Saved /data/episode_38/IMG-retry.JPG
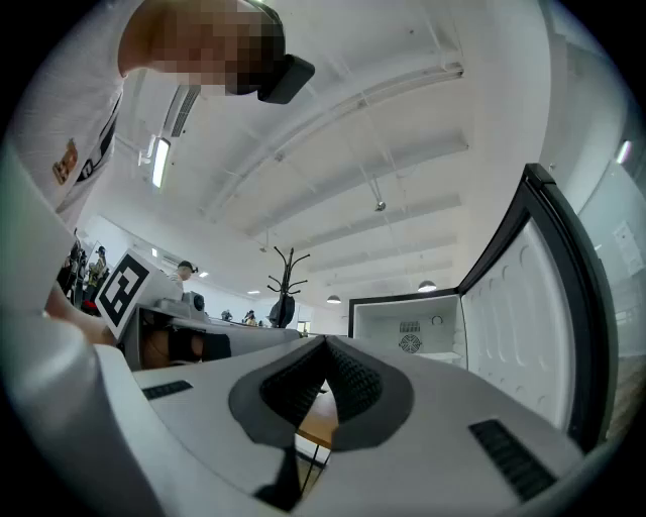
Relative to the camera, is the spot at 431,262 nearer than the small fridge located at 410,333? no
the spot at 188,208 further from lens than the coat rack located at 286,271 yes
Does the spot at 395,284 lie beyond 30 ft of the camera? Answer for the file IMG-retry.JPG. no
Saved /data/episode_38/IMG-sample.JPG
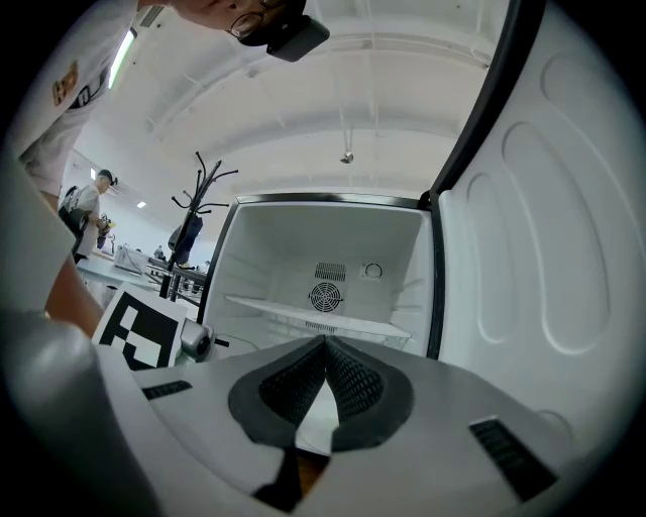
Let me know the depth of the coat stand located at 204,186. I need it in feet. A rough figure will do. 3 ft
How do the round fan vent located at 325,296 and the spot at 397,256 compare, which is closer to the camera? the spot at 397,256
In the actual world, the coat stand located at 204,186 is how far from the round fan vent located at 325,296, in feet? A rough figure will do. 4 ft
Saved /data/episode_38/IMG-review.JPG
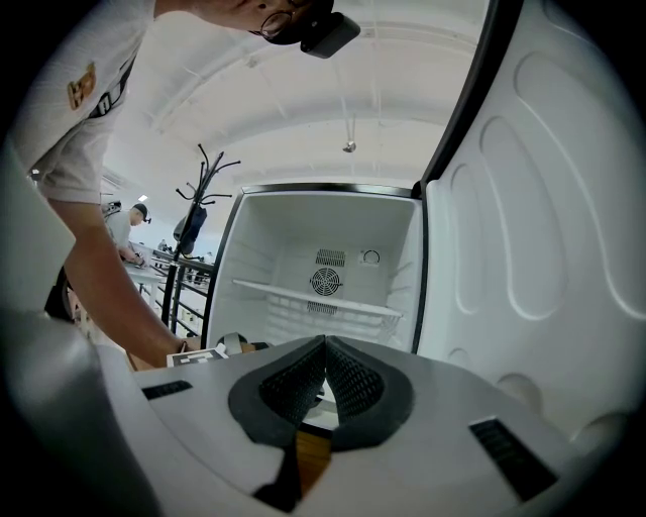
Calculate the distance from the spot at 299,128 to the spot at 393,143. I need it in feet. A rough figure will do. 6 ft
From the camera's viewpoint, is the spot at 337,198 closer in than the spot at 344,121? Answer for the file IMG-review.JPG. yes
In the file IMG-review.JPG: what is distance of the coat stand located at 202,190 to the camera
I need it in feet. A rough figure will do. 3 ft
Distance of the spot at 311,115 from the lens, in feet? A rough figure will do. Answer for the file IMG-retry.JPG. 6 ft
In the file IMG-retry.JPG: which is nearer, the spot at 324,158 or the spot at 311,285 the spot at 324,158
